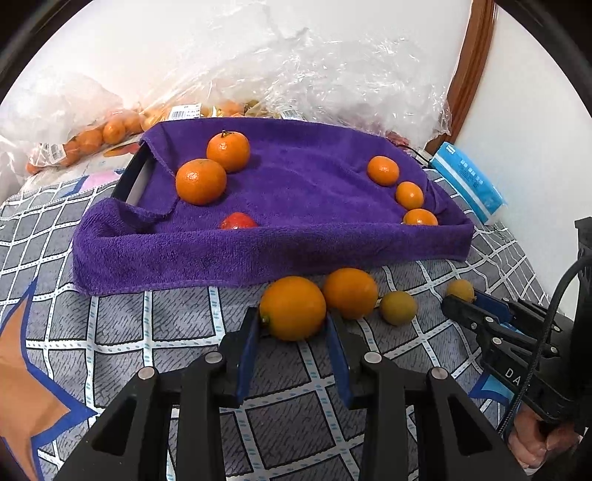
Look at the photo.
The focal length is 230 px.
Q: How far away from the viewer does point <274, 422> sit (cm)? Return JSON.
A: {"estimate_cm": 8.9}
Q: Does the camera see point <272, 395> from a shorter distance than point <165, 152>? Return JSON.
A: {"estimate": true}
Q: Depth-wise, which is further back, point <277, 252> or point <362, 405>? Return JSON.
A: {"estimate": "point <277, 252>"}
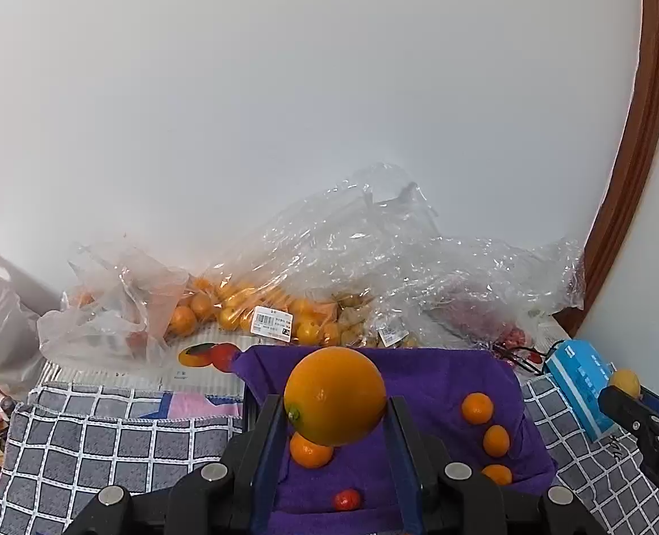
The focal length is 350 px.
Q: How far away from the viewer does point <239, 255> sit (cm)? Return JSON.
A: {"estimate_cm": 44.8}
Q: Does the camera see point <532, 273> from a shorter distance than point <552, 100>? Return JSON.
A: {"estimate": true}
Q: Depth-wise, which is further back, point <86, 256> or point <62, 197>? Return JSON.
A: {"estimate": "point <62, 197>"}
